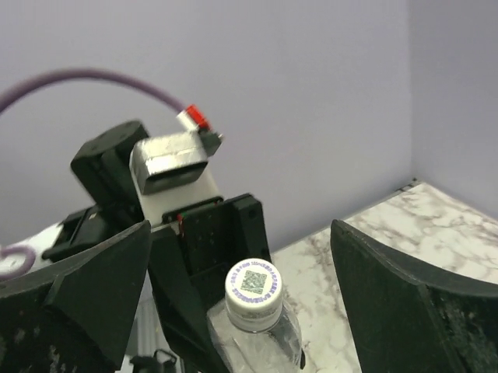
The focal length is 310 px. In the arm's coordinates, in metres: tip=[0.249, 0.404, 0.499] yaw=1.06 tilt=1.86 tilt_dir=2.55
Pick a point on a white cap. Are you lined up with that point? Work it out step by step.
White cap: pixel (253, 283)
Spot straight below the gripper: (252, 261)
Gap right in the image ~ 0.000 m
Gap up in the image ~ -0.012 m
Image right, in the arm's axes = (cos(yaw), sin(yaw)) = (cos(1.06), sin(1.06)) = (0.489, 0.872)
Image up, in the arm's axes = (-sin(yaw), cos(yaw)) = (-0.872, 0.489)
Move = gap right * image right + gap up * image up = 0.000 * (0.489, 0.872) + (-0.012) * (-0.872, 0.489) = (0.010, -0.006) m
Target = tip + move = (0.249, 0.404) + (0.010, -0.006) = (0.259, 0.398) m
Distance to move = sqrt(0.010**2 + (-0.006)**2) = 0.012 m
Lined up (within 0.02 m)? 0.012 < 0.02, so yes
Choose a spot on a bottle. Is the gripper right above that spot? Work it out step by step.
Bottle: pixel (254, 330)
Spot straight below the gripper: (252, 261)
Gap right in the image ~ -0.007 m
Gap up in the image ~ -0.021 m
Image right, in the arm's axes = (cos(yaw), sin(yaw)) = (cos(1.06), sin(1.06)) = (0.489, 0.872)
Image up, in the arm's axes = (-sin(yaw), cos(yaw)) = (-0.872, 0.489)
Move = gap right * image right + gap up * image up = -0.007 * (0.489, 0.872) + (-0.021) * (-0.872, 0.489) = (0.015, -0.016) m
Target = tip + move = (0.249, 0.404) + (0.015, -0.016) = (0.264, 0.388) m
Distance to move = sqrt(0.015**2 + (-0.016)**2) = 0.022 m
Lined up (within 0.02 m)? 0.022 >= 0.02, so no
